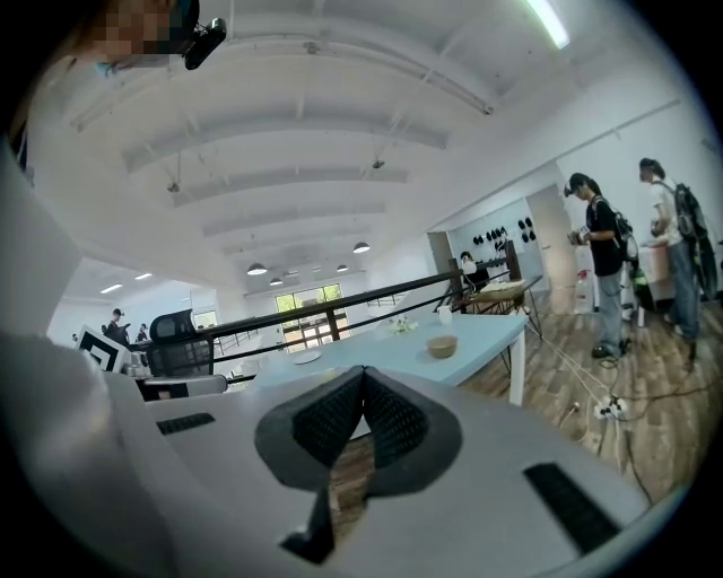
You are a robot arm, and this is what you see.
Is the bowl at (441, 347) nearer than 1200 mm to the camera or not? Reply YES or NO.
YES.
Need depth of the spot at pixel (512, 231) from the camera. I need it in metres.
3.523 m from the camera.
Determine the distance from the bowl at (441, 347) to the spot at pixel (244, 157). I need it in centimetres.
It's about 386.8 cm.
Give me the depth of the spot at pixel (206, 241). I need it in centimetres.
It's 373.2 cm away.
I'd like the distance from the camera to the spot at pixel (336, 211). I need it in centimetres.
Around 471.3 cm.
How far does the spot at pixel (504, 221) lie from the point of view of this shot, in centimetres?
Close to 365.6 cm.
